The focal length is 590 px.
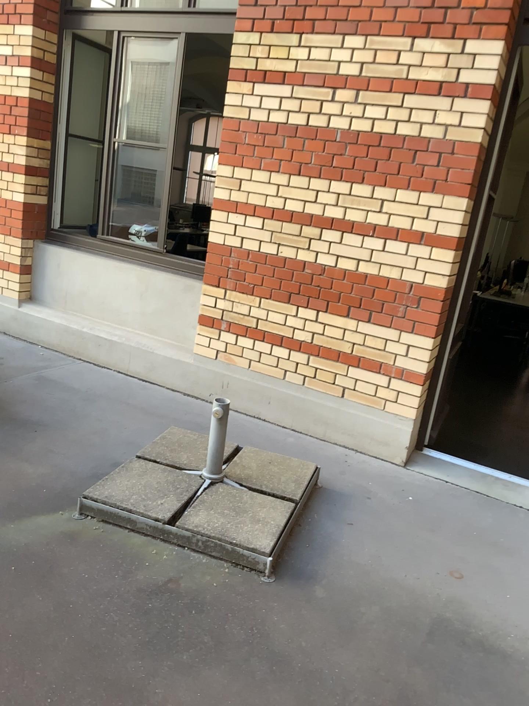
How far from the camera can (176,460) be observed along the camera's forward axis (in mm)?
2836

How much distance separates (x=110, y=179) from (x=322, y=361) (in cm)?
229

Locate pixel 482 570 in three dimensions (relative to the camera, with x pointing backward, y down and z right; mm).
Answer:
(-2537, 948, 934)

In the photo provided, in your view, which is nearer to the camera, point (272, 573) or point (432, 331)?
point (272, 573)

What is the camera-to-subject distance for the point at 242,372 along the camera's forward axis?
3.88 m

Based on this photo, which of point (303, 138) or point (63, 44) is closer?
point (303, 138)

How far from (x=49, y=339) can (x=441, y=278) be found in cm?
297

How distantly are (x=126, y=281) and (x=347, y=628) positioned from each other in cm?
307

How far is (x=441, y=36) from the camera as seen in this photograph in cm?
304

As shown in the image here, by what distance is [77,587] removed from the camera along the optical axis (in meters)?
2.07

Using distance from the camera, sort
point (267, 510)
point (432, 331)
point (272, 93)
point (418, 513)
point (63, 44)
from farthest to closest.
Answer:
1. point (63, 44)
2. point (272, 93)
3. point (432, 331)
4. point (418, 513)
5. point (267, 510)

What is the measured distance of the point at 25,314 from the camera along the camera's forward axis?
4.60 metres

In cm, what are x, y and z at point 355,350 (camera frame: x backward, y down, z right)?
(-351, 0, 53)

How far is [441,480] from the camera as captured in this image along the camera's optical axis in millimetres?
3387

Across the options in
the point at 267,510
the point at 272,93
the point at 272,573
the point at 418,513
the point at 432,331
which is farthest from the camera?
the point at 272,93

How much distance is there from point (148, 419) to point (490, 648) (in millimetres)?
2205

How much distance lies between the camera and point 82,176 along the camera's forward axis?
4.85 meters

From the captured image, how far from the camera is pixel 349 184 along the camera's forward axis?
132 inches

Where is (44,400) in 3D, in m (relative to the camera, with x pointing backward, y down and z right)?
(-3.65, 0.30, -1.38)

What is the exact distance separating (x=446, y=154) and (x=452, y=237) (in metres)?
0.43

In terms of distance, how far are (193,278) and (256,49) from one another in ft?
4.88

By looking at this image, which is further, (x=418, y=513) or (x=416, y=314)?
(x=416, y=314)

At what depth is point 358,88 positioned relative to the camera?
3.25 m
